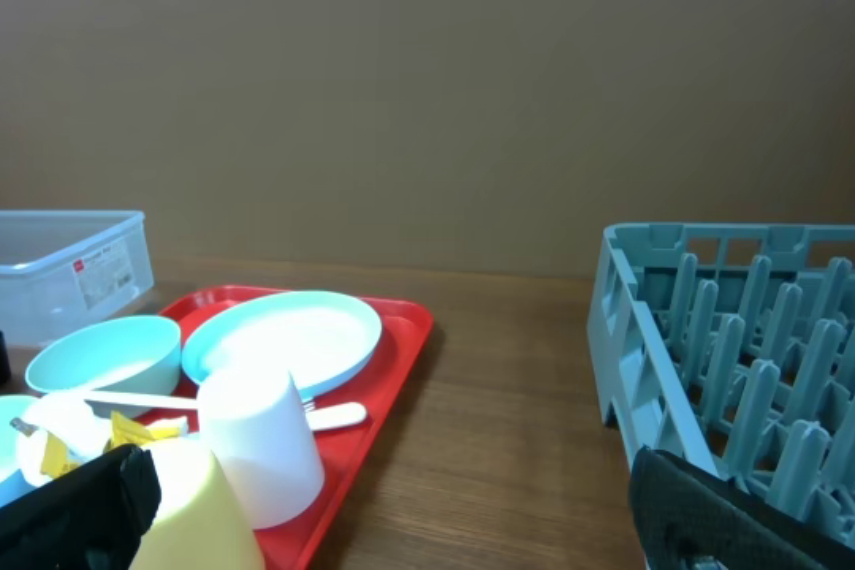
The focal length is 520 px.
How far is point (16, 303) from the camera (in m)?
0.505
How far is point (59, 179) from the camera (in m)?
0.792
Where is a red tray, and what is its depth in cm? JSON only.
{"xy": [288, 543], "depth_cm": 30.1}
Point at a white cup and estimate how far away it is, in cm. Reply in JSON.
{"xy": [252, 425], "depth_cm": 28.9}
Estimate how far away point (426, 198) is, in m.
0.626
